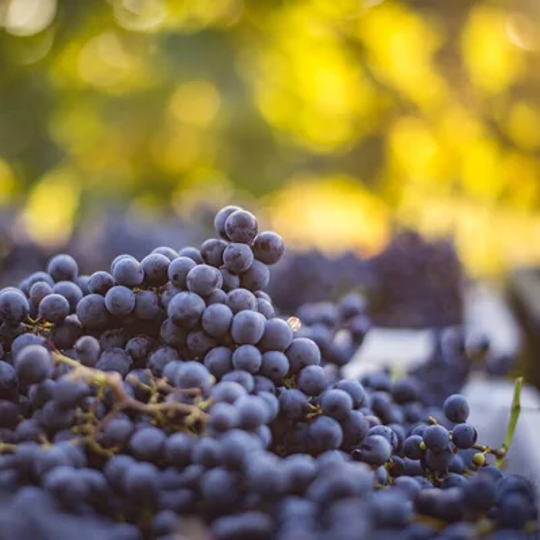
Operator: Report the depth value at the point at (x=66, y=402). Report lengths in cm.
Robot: Approximately 41.9 cm.
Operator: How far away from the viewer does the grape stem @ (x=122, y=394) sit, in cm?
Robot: Around 41.6 cm.
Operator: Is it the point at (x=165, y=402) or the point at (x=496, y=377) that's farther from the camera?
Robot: It would be the point at (x=496, y=377).
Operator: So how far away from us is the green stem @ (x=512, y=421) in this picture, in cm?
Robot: 46.9 cm or so.
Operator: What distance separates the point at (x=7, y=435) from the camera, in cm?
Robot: Its depth is about 43.2 cm.
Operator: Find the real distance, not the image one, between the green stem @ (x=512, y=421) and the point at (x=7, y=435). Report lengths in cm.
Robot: approx 21.3 cm
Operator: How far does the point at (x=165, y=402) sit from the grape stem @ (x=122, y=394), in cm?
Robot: Roughly 1.7 cm.
